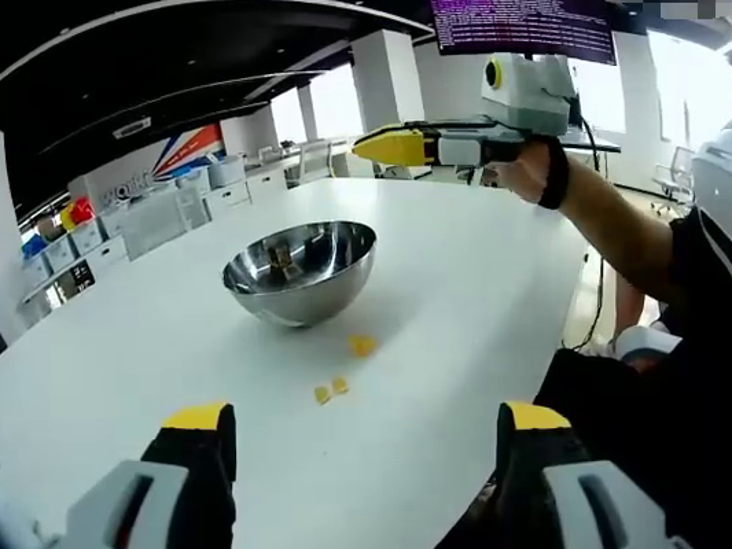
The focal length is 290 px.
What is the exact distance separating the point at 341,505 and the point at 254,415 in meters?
0.13

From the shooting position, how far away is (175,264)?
0.70 meters

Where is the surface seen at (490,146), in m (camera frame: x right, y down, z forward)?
(0.097, -0.100, 0.196)

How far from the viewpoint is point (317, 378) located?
0.29 metres

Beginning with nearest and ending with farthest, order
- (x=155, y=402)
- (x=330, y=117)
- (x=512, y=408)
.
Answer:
(x=512, y=408) < (x=155, y=402) < (x=330, y=117)

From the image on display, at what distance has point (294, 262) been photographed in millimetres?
408

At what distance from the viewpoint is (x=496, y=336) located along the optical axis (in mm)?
291

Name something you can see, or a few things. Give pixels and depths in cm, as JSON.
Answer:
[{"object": "QQ candy", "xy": [360, 345], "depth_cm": 32.4}, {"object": "stainless steel bowl", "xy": [300, 271], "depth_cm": 40.7}]

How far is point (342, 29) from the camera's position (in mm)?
3237

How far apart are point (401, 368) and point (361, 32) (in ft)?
16.07

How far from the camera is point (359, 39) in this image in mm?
3346

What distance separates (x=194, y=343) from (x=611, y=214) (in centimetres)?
56.0

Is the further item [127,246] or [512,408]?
[127,246]

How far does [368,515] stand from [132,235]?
1.45 meters

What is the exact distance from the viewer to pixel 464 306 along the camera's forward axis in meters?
0.35

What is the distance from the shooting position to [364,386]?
0.27 metres

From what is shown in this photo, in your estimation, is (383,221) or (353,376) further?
(383,221)

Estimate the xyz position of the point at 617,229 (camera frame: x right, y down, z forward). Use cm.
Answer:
(27.2, -4.7, 22.4)
